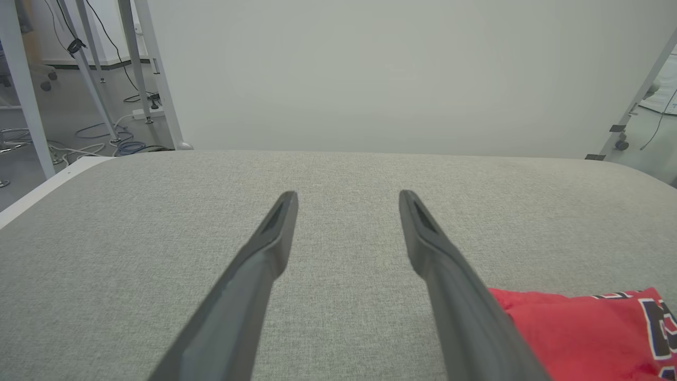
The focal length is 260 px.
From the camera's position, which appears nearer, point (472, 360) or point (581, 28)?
point (472, 360)

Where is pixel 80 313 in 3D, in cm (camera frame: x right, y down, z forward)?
(-20.6, 10.6, 19.3)

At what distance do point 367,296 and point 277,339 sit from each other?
0.258 ft

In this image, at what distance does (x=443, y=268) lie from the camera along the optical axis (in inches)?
2.97

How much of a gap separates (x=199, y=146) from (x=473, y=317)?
0.794 m

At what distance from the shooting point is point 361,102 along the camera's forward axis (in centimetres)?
64.9

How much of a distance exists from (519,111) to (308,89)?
544mm

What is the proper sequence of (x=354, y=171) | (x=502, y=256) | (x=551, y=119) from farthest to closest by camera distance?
(x=551, y=119) → (x=354, y=171) → (x=502, y=256)

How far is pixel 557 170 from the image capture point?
46.0 cm

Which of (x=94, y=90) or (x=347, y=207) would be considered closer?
(x=347, y=207)

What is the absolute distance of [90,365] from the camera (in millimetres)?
164

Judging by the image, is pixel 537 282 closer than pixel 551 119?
Yes

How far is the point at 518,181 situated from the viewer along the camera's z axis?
1.311ft

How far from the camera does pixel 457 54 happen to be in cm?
58.4

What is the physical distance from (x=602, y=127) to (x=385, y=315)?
87.0 centimetres

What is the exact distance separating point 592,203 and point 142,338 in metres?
0.550

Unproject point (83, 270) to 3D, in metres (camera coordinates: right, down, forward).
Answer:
(-0.235, 0.084, 0.226)

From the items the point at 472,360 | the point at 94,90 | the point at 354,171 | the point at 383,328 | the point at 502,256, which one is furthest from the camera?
the point at 94,90

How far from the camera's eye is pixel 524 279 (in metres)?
0.242

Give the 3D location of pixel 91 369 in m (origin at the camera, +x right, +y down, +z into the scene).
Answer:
(-0.170, 0.130, 0.163)

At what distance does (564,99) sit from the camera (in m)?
0.637

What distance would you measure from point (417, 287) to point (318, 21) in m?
0.553

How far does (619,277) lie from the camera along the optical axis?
0.250 meters
